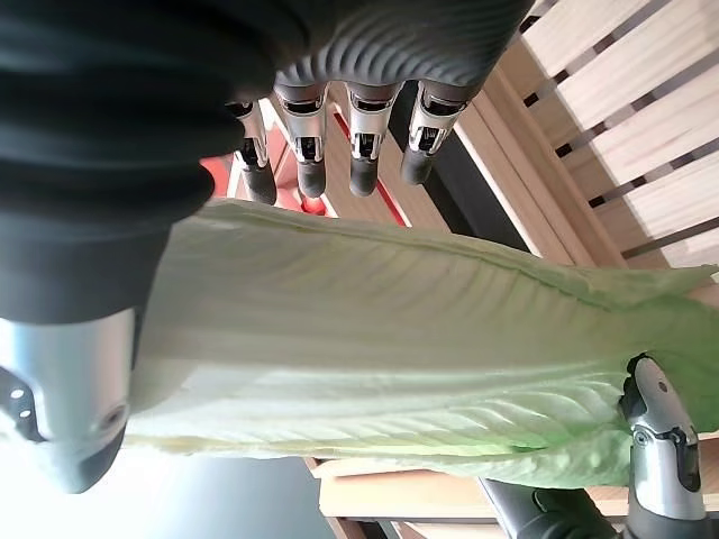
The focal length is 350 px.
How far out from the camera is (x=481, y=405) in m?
0.156

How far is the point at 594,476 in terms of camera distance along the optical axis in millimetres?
177

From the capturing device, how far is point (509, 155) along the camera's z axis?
473 mm

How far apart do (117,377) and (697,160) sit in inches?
21.71

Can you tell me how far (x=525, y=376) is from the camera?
0.508ft

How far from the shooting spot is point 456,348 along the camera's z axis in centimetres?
13.9

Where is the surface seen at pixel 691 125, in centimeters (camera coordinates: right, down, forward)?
(37.2, -17.2, 37.5)

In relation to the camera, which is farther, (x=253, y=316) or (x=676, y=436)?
(x=676, y=436)

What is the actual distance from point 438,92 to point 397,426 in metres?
0.125

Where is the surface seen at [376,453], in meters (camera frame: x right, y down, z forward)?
(0.015, 0.070, 0.150)

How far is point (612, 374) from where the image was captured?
0.160 meters

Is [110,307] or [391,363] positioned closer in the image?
[110,307]

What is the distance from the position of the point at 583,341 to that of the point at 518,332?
1.38 inches

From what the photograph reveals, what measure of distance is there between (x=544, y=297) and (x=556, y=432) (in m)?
0.068

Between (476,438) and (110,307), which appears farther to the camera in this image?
(476,438)

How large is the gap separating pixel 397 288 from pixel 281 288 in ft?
0.151

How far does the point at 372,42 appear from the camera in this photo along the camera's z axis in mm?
71

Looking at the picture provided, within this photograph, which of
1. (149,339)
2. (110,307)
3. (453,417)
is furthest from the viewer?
(453,417)

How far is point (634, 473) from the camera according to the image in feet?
0.562

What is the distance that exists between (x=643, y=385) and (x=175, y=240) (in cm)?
20.0

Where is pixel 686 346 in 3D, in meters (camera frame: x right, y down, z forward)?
(0.174, 0.030, 0.179)

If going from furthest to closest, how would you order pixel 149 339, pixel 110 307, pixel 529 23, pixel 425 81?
1. pixel 529 23
2. pixel 425 81
3. pixel 149 339
4. pixel 110 307

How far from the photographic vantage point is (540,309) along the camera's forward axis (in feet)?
0.531
